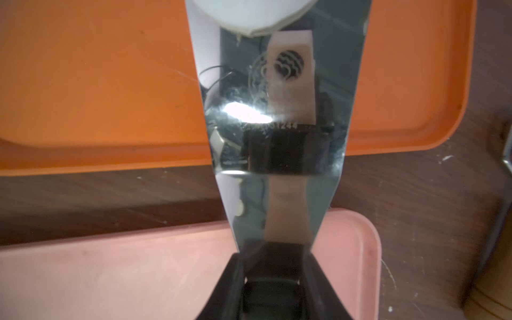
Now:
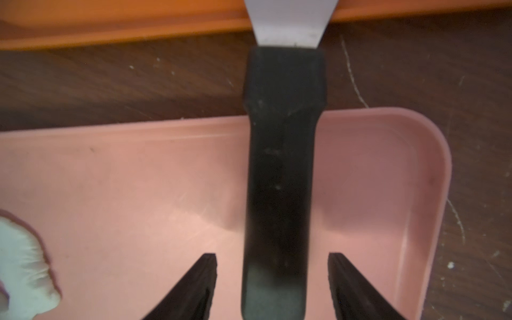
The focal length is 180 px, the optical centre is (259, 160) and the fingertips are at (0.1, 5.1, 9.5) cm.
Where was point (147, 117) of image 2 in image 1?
[149, 218]
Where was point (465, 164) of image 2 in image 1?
[389, 235]
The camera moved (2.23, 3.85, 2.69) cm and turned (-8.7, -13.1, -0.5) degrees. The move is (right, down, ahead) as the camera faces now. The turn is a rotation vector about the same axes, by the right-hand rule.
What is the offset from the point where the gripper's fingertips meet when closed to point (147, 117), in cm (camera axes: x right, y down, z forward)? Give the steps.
Match in image 1: (149, 218)
Lens distortion: small, but non-square pixels can throw off triangulation
Estimated depth ≈ 10.3 cm
Right of the camera ≈ -6.5 cm
Down from the camera ≈ -2.3 cm
From the fingertips = (right, down, depth) − fingertips = (-6.5, -2.3, 10.3) − (0.1, 5.1, 9.5) = (-6.6, -7.4, 0.8) cm
Between the fingers? no
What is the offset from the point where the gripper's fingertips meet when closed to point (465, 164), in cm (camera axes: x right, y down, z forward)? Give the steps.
Match in image 1: (389, 235)
Lens distortion: small, but non-square pixels can throw off triangulation
Estimated depth ≈ 11.0 cm
Right of the camera = (x − centre x) × depth ÷ focal length = (465 − 259) × 11.0 ÷ 180 = 12.6 cm
Down from the camera = (y − centre y) × depth ÷ focal length = (164 − 160) × 11.0 ÷ 180 = 0.2 cm
From the fingertips = (right, down, depth) − fingertips = (12.6, 0.2, 11.0) − (0.1, 5.1, 9.5) = (12.5, -4.9, 1.5) cm
Between the fingers? no
